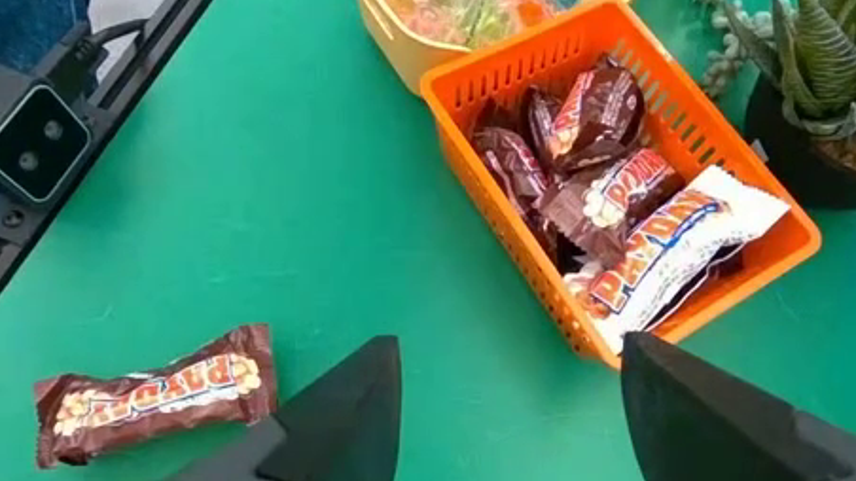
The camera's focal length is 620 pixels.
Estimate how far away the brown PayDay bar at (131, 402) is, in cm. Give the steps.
True size ~ 9.3 cm
Edges: (39, 425), (274, 368)
Size in the image = sqrt((274 - 39)**2 + (425 - 368)**2) = 242 px
Distance = focal length * true size / size in the image = 620 * 9.3 / 242 = 23.8 cm
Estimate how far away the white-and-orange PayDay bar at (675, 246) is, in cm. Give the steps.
True size ~ 3.6 cm
Edges: (651, 215), (703, 282)
Size in the image = sqrt((703 - 651)**2 + (282 - 215)**2) = 85 px
Distance = focal length * true size / size in the image = 620 * 3.6 / 85 = 26.3 cm
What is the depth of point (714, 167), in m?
0.282
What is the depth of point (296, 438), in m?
0.068
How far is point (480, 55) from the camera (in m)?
0.277
